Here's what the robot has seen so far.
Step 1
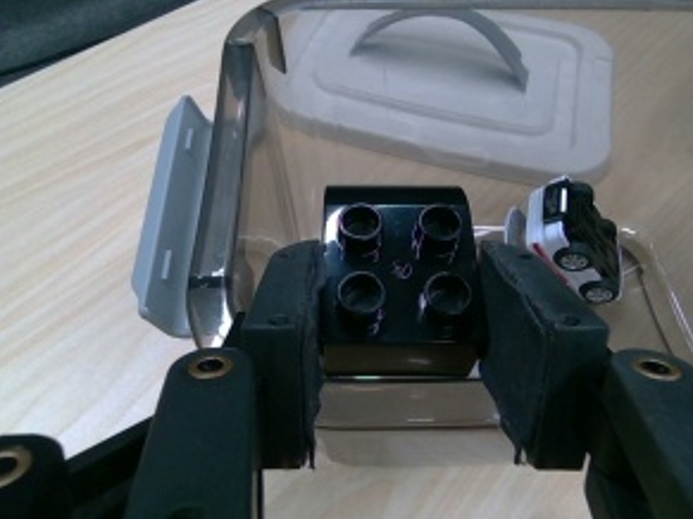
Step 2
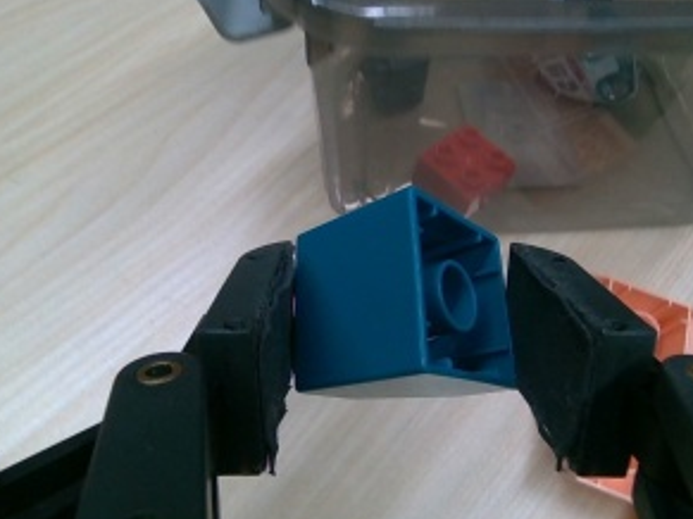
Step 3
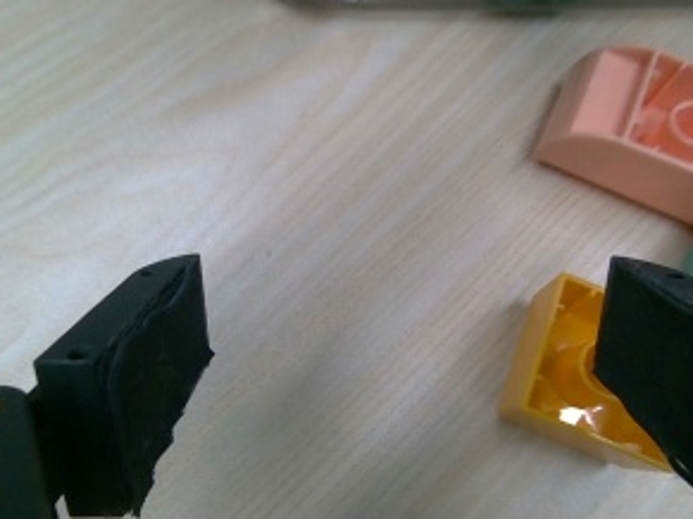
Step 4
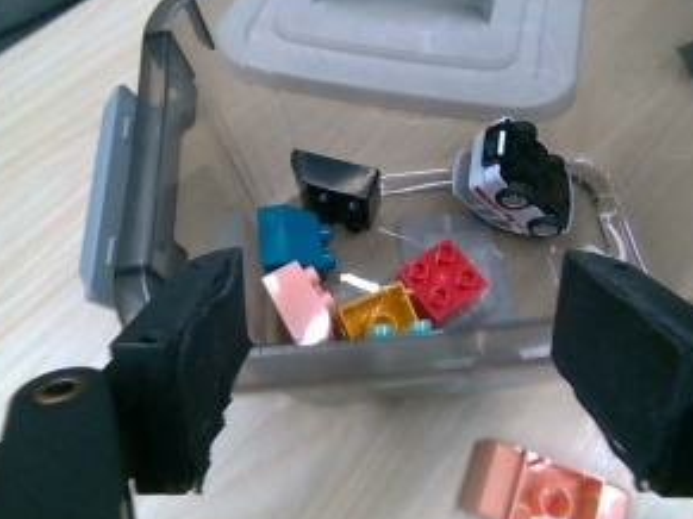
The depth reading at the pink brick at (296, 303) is 23.6 centimeters.
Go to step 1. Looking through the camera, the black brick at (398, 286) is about 10.1 centimeters away.
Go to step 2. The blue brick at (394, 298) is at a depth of 8.8 centimeters.
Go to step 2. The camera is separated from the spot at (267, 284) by 8.9 centimeters.
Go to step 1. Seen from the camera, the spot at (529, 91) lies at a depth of 23.4 centimeters.
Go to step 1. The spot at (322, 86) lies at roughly 21.6 centimeters from the camera.
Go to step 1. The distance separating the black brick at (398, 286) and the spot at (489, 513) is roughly 15.8 centimeters.
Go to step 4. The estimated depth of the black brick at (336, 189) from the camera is 26.1 centimeters.
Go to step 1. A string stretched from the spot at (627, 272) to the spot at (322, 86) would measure 19.3 centimeters.
